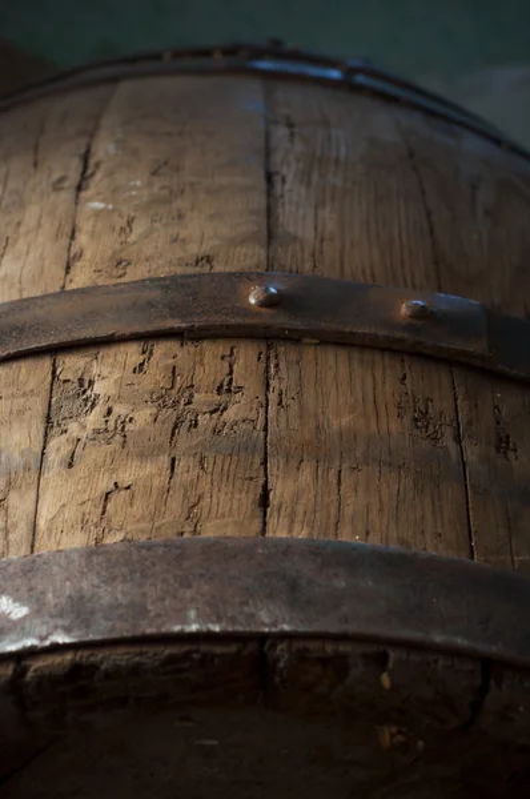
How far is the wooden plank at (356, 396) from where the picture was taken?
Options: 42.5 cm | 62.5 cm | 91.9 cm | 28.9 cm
91.9 cm
